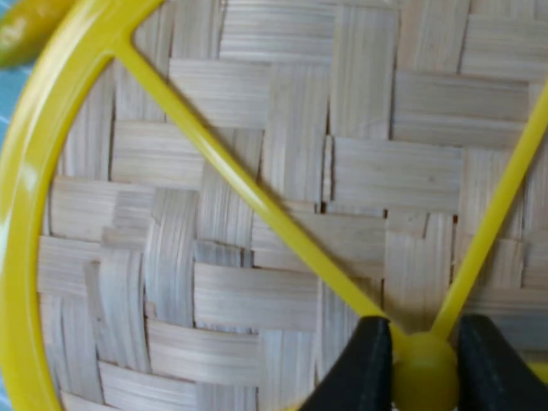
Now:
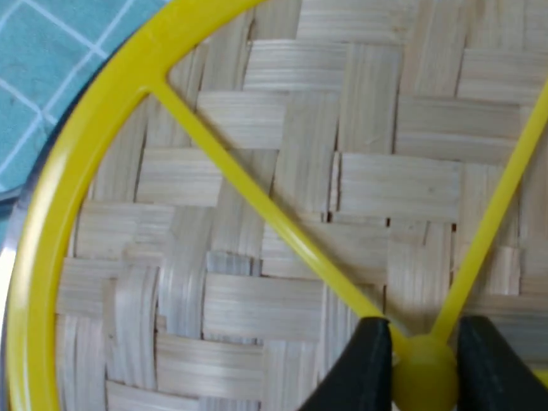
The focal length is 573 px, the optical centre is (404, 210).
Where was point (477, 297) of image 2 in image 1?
moved
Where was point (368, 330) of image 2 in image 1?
on the gripper
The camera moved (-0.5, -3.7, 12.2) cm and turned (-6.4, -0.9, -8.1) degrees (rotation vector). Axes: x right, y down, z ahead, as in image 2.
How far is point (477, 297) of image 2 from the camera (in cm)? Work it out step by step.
In image 1: it moved, so can't triangulate
Estimated depth ≈ 11.8 cm
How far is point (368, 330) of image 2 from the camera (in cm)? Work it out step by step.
In image 1: it moves with the camera, so can't triangulate
Estimated depth ≈ 10.7 cm
